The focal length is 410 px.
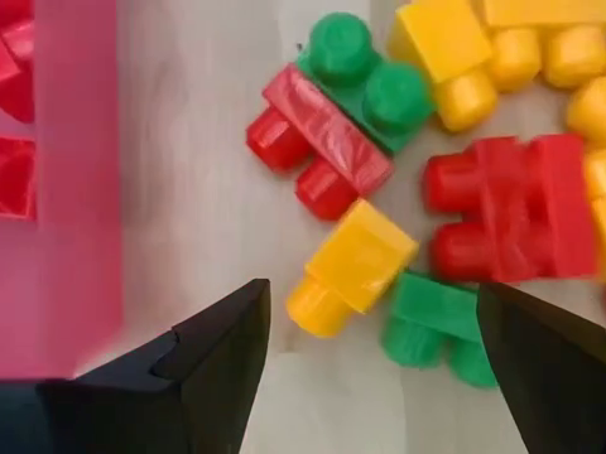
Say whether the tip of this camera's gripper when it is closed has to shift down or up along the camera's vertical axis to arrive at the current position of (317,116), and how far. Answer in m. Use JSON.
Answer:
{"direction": "up", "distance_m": 0.066}

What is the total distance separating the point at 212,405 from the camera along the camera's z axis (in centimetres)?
6.9

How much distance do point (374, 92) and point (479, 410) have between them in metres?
0.154

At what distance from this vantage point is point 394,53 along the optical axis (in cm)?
19.4

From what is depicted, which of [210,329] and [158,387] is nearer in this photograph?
[158,387]

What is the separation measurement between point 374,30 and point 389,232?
0.108 m

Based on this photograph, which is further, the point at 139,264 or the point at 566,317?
the point at 139,264

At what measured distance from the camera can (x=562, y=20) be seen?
6.71 inches

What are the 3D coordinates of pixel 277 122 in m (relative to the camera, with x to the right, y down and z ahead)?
(-0.010, -0.043, 0.173)

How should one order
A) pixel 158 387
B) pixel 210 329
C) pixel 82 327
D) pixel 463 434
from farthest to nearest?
pixel 463 434
pixel 82 327
pixel 210 329
pixel 158 387

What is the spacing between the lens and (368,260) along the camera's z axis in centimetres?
16.3

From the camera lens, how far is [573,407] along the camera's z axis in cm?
6.7

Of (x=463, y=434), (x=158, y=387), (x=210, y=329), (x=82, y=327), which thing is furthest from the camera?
(x=463, y=434)

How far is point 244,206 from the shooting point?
0.200 metres

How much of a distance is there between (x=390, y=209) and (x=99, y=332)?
0.138m

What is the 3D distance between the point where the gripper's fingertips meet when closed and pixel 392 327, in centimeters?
6.6

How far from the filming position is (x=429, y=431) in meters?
0.186

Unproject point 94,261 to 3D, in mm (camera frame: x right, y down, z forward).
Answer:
(-85, 14, 174)

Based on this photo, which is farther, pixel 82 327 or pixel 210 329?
pixel 82 327

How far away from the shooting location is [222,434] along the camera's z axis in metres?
0.074

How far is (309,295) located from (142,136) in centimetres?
11.4

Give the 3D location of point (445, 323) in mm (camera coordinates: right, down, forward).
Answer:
(57, 39, 159)

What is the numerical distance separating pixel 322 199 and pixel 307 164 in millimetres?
30

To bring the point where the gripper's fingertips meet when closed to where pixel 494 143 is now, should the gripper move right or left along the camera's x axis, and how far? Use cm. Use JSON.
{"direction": "right", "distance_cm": 6.1}

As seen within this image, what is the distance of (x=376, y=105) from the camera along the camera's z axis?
166 millimetres

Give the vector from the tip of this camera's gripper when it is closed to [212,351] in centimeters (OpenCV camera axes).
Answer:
(-3.5, 0.0, -4.0)

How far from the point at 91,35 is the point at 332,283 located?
0.484 feet
